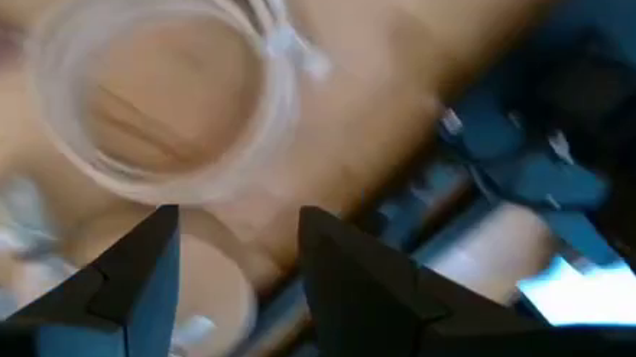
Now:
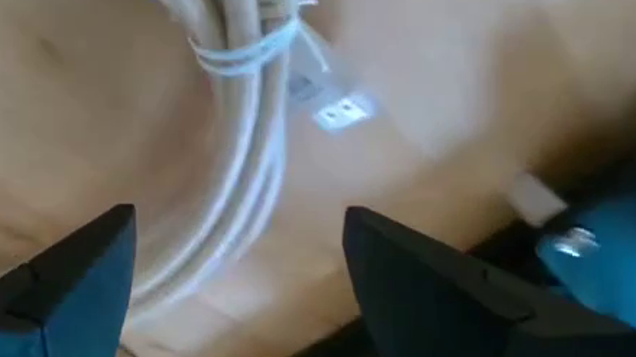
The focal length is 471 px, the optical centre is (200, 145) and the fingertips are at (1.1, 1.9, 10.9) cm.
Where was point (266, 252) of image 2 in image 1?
[293, 150]
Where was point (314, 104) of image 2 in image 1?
[304, 64]
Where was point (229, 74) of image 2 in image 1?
[268, 58]
